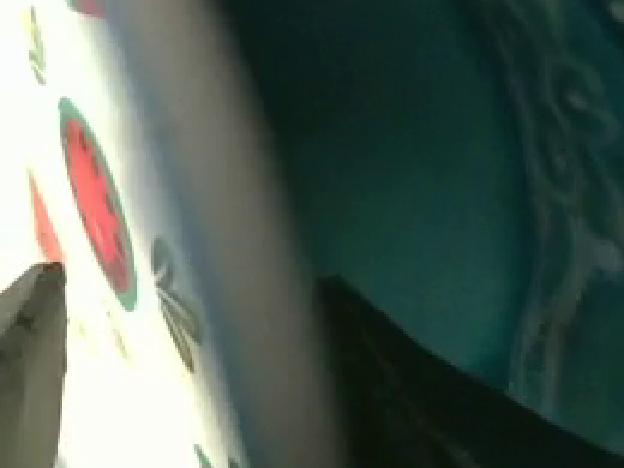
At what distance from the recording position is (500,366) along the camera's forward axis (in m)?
0.156

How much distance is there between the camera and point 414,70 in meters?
0.139

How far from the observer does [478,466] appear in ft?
0.251

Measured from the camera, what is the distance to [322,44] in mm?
140

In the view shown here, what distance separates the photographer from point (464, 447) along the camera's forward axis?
8.2 cm

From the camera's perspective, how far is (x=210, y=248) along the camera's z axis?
0.096 m

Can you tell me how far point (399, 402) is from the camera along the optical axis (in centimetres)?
9.4
